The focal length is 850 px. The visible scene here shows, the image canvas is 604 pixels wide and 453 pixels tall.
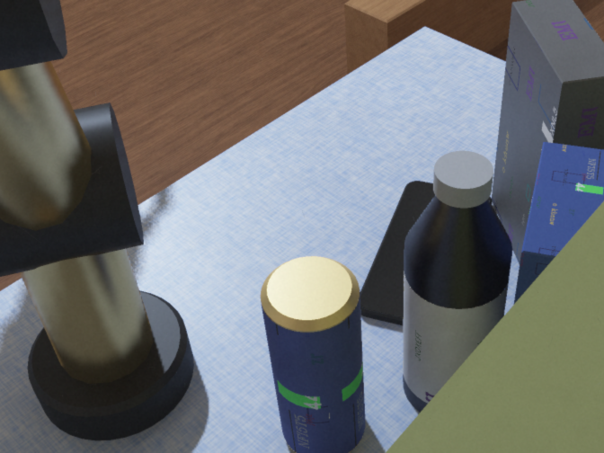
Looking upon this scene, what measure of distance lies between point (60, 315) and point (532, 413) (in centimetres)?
30.2

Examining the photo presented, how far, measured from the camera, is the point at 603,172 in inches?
17.40

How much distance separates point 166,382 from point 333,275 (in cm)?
15.1

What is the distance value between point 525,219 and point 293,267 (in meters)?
0.214

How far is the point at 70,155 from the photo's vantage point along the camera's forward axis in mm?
392

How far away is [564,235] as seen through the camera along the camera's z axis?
1.348 ft

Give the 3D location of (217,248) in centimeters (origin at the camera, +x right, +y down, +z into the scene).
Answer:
(-6.7, 1.7, 66.6)

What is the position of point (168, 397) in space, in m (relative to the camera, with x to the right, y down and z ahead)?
(-0.086, 0.110, 0.545)

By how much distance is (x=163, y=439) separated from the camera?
545 mm

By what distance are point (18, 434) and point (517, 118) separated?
15.55 inches

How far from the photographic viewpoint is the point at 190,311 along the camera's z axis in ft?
2.037

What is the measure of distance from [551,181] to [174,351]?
0.261 metres

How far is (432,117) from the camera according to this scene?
766 mm

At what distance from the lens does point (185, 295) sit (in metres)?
0.633

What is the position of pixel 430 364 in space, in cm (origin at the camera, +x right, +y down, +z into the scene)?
(7.6, 8.2, 50.3)

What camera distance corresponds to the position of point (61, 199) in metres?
0.413

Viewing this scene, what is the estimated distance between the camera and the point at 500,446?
272 millimetres
